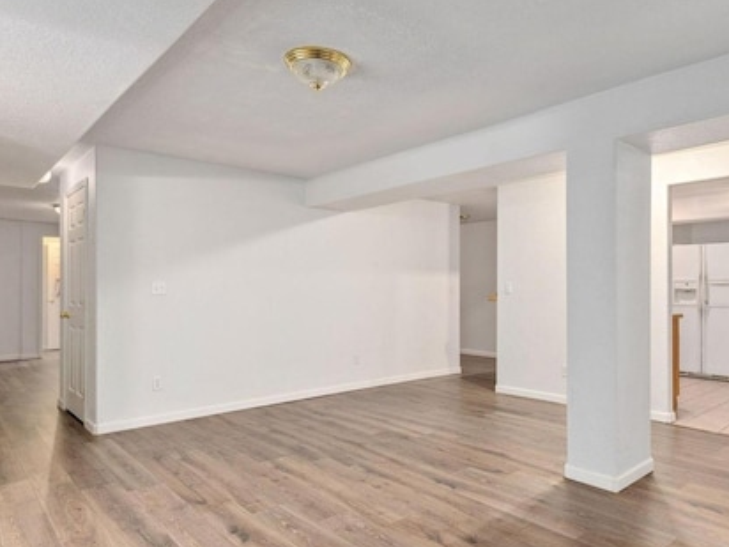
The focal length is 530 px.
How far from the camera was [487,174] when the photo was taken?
3925 mm

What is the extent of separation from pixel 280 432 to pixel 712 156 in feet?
13.9

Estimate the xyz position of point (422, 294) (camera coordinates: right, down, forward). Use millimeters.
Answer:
(778, 291, 6853)

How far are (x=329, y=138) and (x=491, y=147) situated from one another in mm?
1263

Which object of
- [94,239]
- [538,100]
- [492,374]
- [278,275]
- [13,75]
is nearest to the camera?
[13,75]

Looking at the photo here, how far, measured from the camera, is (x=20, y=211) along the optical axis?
28.0 ft

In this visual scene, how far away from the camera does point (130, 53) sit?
2.35 metres

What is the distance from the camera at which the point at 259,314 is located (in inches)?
213

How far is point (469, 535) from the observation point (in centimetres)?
239

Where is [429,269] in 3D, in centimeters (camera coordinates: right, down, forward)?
(88, -3, 696)

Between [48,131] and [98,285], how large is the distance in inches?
60.2

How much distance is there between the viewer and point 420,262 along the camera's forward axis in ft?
22.5

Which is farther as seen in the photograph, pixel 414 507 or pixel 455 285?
pixel 455 285

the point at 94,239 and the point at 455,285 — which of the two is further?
the point at 455,285

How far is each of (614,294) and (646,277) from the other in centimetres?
40

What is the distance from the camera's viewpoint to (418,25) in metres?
2.36

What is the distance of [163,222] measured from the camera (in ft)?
16.1

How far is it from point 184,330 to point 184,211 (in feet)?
3.53

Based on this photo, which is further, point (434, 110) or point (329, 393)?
point (329, 393)

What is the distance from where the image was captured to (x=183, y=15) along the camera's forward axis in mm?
2037

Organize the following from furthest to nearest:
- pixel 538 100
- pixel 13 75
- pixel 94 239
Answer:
pixel 94 239
pixel 538 100
pixel 13 75

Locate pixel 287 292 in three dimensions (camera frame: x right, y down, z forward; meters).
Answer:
(-0.77, 0.22, 5.62)

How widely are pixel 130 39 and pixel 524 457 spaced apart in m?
3.23
